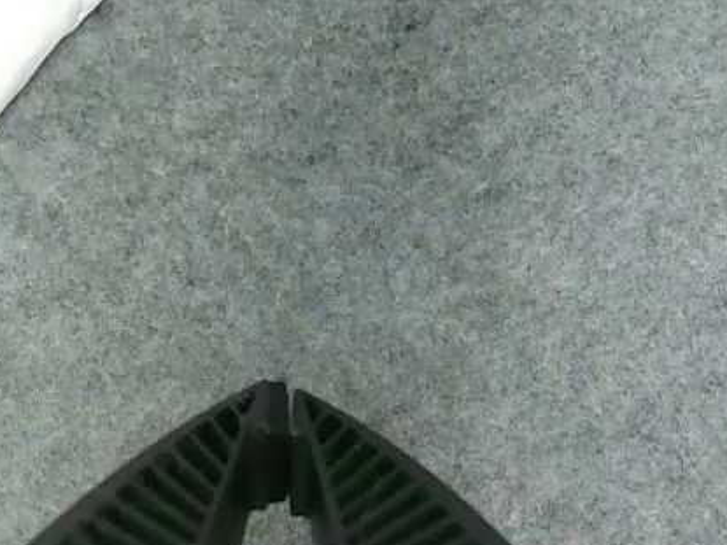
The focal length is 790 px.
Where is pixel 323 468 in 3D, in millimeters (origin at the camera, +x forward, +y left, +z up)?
(113, 6, -28)

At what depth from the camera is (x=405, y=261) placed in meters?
0.264

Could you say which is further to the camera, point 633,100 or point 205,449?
point 633,100

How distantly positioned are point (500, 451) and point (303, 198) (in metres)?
0.106

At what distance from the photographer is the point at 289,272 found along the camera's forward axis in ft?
0.858

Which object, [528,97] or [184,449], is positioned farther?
[528,97]

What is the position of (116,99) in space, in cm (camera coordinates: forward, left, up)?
(25.8, 8.1, 5.7)

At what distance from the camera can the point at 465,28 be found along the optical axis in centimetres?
26.7

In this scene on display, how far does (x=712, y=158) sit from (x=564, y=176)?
51 millimetres

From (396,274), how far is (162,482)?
0.537 feet

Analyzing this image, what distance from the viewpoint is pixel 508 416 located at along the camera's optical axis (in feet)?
0.869

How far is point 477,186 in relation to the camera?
0.875 ft

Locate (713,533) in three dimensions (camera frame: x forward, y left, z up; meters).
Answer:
(0.269, -0.117, -0.088)

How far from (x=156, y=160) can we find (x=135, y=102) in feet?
0.066

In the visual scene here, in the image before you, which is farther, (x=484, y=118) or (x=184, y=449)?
(x=484, y=118)

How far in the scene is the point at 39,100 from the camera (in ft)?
0.842

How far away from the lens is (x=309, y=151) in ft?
0.862

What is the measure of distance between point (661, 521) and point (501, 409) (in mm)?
65

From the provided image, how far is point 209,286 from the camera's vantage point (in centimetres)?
26.0

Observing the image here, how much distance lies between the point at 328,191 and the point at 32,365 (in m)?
0.112

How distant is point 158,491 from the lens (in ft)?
0.352
